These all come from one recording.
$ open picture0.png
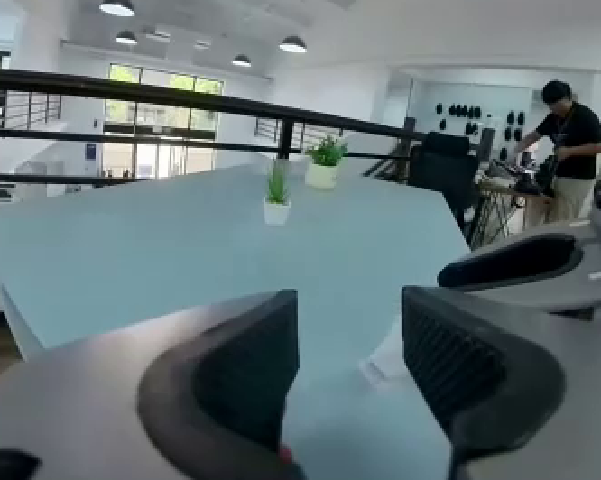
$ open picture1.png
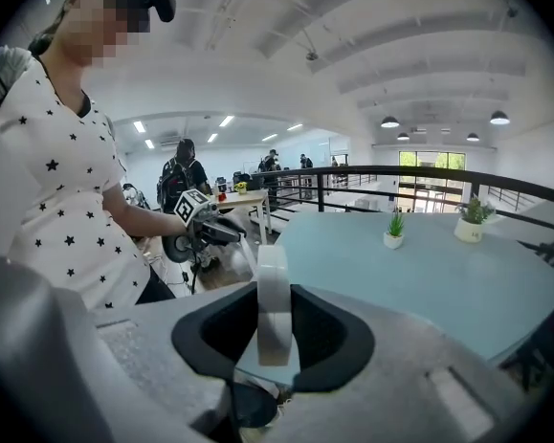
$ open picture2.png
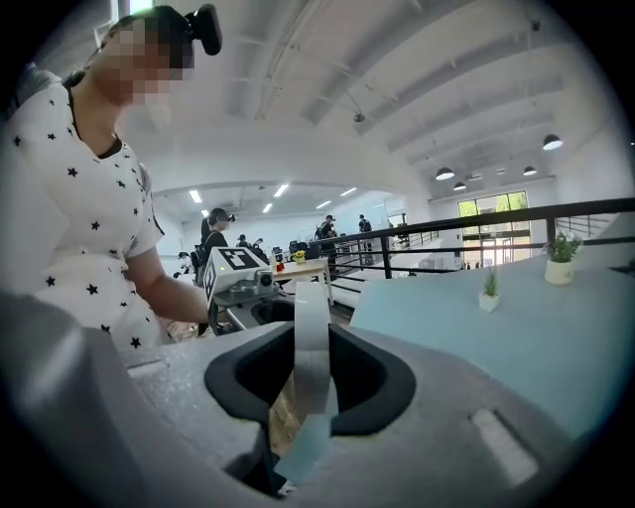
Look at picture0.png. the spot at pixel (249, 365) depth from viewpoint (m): 0.08
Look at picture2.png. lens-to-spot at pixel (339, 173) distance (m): 3.26
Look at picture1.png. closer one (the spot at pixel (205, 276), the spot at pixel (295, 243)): spot at pixel (295, 243)
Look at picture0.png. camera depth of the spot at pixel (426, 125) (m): 5.15
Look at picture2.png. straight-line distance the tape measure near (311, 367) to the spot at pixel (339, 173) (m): 3.75
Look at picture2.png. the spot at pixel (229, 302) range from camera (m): 0.16
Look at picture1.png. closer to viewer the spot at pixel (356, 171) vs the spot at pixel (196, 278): spot at pixel (356, 171)
